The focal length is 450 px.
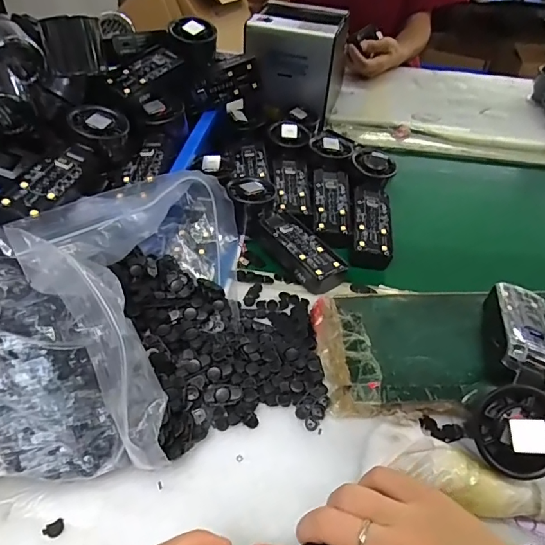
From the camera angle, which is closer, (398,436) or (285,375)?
(398,436)

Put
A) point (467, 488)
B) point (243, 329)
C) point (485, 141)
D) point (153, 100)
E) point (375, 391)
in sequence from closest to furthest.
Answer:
point (467, 488) < point (375, 391) < point (243, 329) < point (153, 100) < point (485, 141)

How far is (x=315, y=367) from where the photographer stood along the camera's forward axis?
0.376 m

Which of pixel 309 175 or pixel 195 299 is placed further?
pixel 309 175

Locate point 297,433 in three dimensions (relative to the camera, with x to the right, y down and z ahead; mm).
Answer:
(19, 121, 343)

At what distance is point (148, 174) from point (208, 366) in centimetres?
21.8

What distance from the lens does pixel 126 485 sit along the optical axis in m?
0.311

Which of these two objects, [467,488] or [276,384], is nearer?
[467,488]

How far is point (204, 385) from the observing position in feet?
1.178

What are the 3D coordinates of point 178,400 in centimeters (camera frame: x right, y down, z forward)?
(-7.0, 9.5, 33.8)

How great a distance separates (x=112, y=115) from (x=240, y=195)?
0.155 metres

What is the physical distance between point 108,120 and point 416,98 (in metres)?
0.591

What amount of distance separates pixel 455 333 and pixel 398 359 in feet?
0.211

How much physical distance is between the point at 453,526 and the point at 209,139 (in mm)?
537

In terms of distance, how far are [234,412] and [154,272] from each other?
147 millimetres

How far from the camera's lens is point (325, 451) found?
0.333 metres

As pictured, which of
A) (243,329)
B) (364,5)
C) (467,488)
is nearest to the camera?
(467,488)

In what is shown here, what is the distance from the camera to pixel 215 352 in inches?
14.92

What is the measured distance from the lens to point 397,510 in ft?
0.815

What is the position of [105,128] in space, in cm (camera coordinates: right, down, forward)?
(-16.7, -14.4, 45.6)

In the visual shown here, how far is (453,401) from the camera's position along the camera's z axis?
34.6cm

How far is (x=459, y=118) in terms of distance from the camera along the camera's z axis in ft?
2.513

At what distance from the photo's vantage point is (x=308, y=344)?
1.283 feet
